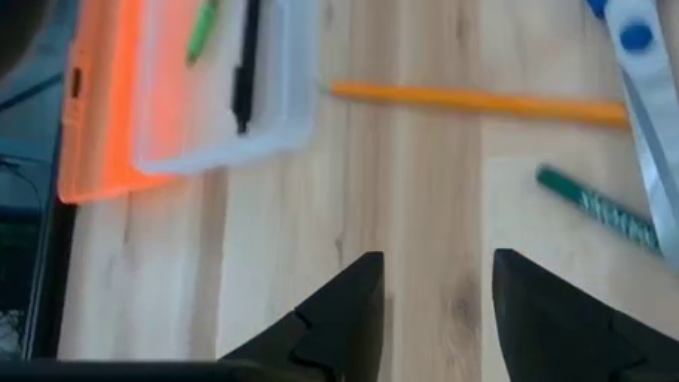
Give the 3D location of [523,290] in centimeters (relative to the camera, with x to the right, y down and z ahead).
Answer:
(3.2, 1.8, 8.1)

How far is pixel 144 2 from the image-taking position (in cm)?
34.8

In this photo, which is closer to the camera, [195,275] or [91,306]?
[195,275]

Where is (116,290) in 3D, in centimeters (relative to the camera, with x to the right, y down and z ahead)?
(-17.1, 7.7, 39.4)

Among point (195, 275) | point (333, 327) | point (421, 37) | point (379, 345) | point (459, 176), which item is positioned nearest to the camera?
point (333, 327)

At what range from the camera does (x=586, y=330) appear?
6.4 centimetres

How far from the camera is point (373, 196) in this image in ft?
0.774

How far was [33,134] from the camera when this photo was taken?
3.235m

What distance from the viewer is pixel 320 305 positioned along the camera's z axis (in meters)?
0.077

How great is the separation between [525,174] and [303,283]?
13.1 cm

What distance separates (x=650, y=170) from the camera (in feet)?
0.477

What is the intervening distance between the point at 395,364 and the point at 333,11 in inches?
7.60

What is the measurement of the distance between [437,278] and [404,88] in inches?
3.56

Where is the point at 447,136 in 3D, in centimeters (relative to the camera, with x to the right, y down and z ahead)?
(4.9, -2.5, 21.2)

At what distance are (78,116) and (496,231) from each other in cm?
38.2

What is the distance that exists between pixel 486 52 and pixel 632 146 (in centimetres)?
7.5

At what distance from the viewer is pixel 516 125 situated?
0.191m

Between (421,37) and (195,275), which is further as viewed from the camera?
(195,275)

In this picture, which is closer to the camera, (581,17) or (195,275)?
(581,17)

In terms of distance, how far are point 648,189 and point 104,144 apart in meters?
0.405

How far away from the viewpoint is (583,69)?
17.5 centimetres

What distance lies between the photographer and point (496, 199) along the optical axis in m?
0.192

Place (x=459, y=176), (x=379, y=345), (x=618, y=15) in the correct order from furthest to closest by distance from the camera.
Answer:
(x=459, y=176) > (x=618, y=15) > (x=379, y=345)
